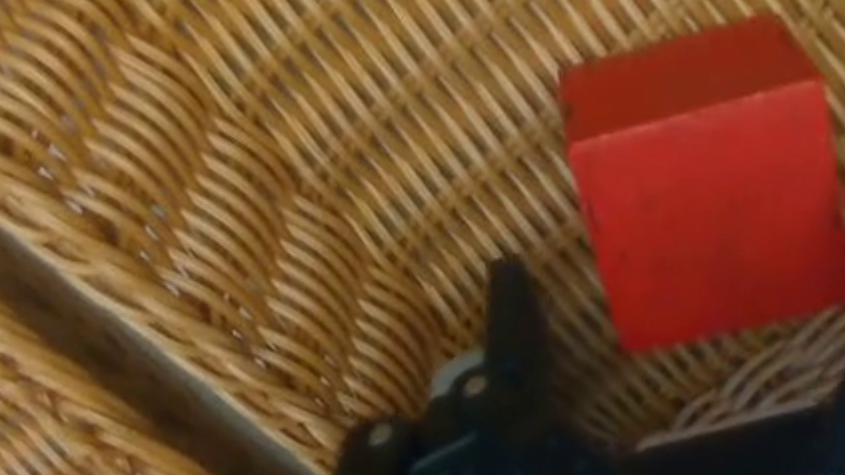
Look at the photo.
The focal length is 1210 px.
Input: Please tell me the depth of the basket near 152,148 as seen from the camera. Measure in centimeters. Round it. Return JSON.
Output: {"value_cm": 27}
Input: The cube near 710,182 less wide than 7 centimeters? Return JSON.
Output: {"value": true}
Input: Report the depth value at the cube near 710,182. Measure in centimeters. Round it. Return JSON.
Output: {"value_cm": 24}
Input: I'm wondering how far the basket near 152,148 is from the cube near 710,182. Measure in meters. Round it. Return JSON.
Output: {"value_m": 0.12}
